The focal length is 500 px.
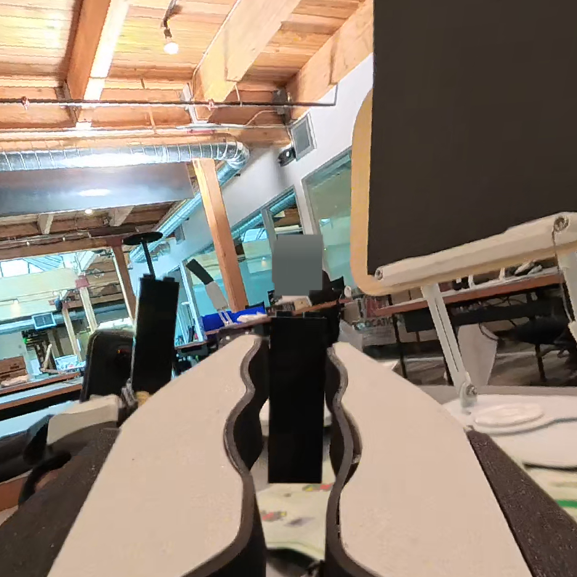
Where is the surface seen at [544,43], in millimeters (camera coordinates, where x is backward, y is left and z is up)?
(-419, -195, 176)

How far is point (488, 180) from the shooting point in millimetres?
438

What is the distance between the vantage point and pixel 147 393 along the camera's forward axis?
0.202 metres

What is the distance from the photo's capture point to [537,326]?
1924 mm

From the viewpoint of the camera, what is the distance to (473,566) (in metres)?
0.062

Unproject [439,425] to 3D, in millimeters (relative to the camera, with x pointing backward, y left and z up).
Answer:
(-91, -29, -27)

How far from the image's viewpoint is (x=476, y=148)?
457 mm

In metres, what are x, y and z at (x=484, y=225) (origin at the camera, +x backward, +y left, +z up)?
(-0.432, -0.165, 0.045)

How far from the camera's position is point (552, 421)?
1.367ft

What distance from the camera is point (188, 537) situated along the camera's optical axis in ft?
0.220

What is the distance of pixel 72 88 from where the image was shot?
5.048 metres

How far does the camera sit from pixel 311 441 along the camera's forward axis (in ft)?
0.435
